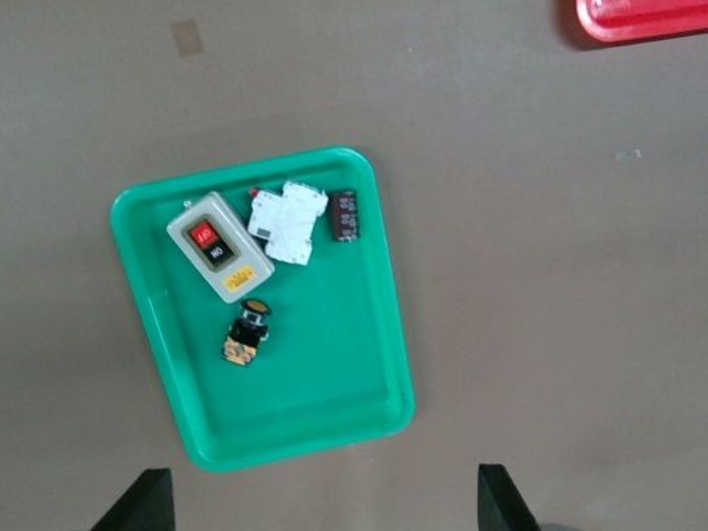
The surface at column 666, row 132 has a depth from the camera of 57 cm.
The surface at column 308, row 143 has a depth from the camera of 53 cm.
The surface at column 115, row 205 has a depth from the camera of 51 cm.
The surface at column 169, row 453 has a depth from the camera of 61 cm.
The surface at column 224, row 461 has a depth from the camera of 59 cm.
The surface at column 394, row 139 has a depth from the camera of 54 cm.
